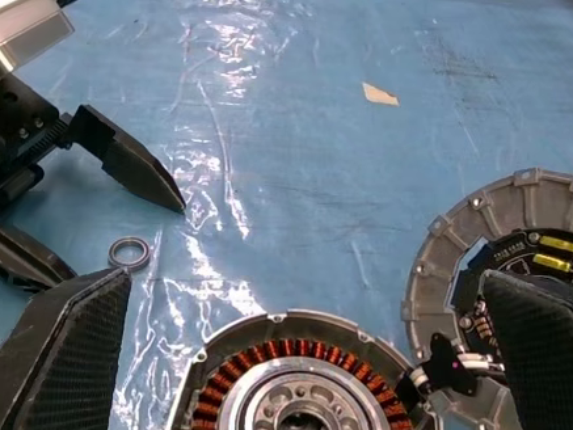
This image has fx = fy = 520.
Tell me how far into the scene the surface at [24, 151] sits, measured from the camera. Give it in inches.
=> 9.7
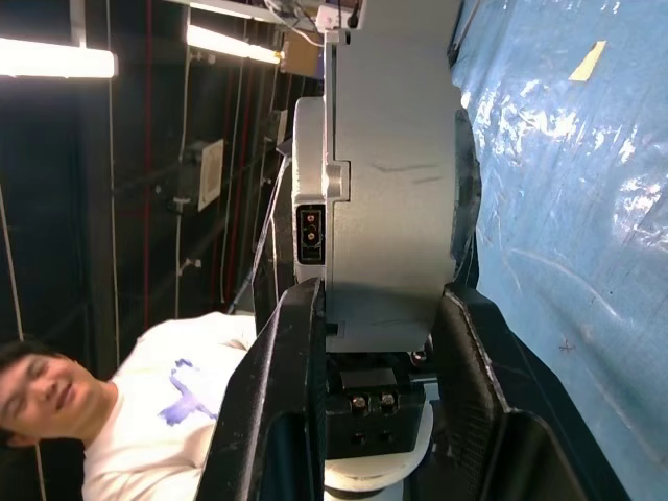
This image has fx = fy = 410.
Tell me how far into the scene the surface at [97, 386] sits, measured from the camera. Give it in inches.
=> 32.7
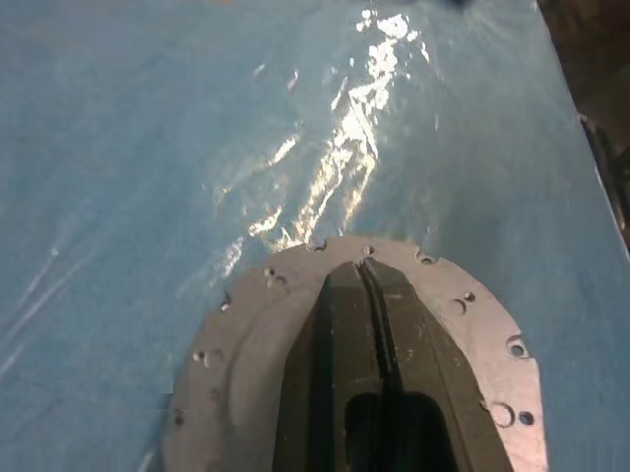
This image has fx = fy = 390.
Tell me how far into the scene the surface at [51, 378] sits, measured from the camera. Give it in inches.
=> 5.0
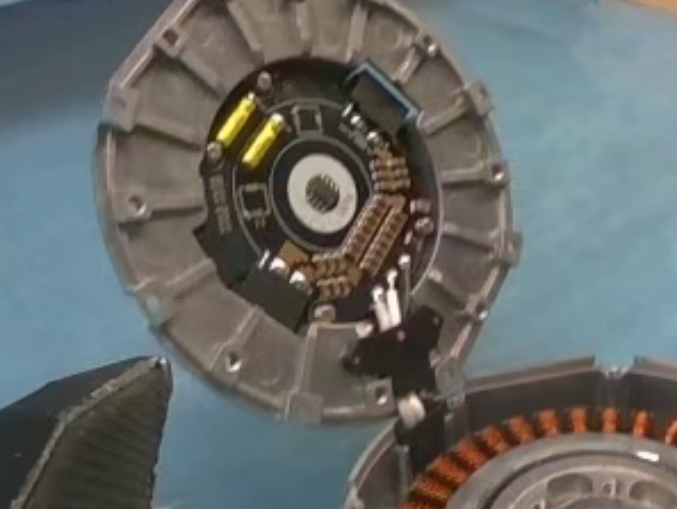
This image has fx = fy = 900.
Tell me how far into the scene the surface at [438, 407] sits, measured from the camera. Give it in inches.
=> 6.4
